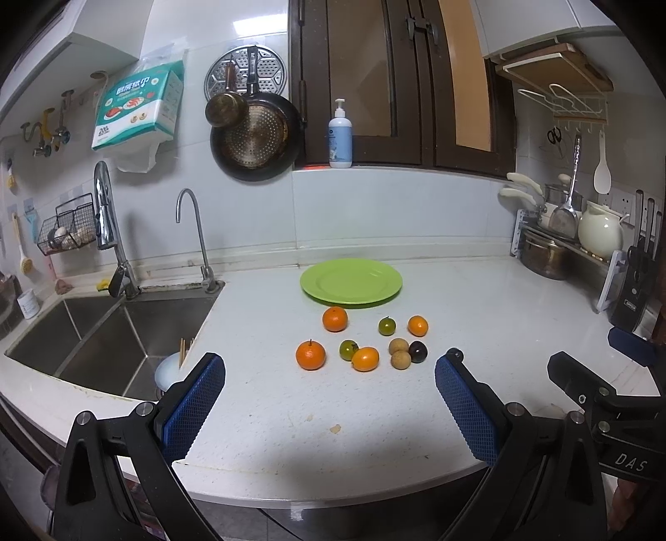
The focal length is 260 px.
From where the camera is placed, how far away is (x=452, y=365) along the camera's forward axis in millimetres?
92

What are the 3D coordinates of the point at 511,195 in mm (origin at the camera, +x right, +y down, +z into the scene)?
(550, -263, 601)

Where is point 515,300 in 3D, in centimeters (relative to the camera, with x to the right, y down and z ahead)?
(41.7, 4.1, 46.5)

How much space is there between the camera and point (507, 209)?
66.4cm

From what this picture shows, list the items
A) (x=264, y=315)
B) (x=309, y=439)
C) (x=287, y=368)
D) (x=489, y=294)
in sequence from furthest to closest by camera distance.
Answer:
1. (x=489, y=294)
2. (x=264, y=315)
3. (x=287, y=368)
4. (x=309, y=439)

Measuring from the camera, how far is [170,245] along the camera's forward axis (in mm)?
617

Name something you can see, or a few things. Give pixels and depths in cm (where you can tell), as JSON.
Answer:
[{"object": "white bowl", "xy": [171, 371], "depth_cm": 48.0}, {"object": "steel double sink", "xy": [104, 333]}, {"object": "green plate", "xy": [352, 282], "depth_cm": 56.4}]

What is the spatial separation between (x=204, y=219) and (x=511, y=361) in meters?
0.736

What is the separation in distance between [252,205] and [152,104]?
37.3 cm

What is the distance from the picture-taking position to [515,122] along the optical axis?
58.0cm

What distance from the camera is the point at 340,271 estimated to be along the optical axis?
2.007 ft

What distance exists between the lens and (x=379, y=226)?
2.167ft

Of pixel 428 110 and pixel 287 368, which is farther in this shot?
pixel 428 110

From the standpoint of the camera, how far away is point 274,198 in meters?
0.601

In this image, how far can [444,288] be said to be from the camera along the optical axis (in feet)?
1.744

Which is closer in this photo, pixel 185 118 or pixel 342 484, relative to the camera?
pixel 342 484

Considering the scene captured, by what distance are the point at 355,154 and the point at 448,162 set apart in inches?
11.43

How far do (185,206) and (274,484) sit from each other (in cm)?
64.8
